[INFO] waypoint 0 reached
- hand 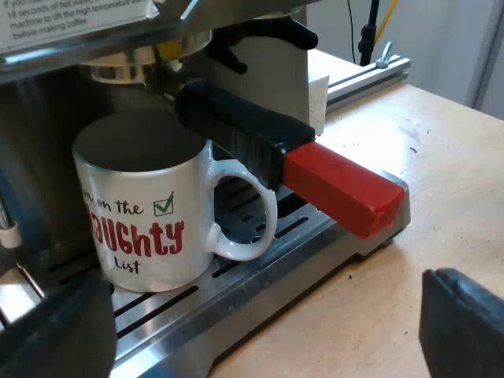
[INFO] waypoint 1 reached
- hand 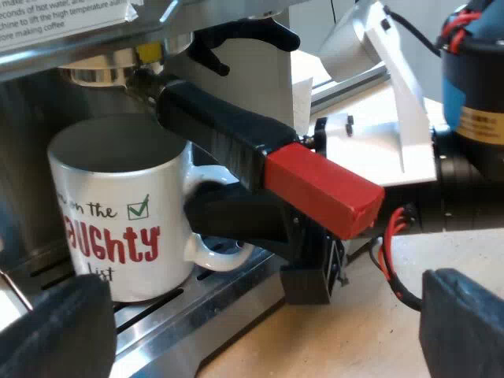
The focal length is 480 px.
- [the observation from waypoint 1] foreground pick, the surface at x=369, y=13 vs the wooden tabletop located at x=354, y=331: the surface at x=369, y=13
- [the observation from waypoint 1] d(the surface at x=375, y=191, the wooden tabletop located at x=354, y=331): 21 cm
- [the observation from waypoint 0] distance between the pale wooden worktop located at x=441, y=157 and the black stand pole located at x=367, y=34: 62 cm
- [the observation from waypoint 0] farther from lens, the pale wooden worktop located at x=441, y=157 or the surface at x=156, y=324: the pale wooden worktop located at x=441, y=157
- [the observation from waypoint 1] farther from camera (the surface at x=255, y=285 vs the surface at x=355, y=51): the surface at x=255, y=285
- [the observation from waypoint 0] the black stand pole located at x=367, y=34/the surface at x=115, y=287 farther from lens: the black stand pole located at x=367, y=34
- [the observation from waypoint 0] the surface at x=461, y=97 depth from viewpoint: 140 cm
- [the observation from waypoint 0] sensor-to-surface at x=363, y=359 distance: 34 cm
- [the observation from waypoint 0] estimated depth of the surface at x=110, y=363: 12 cm
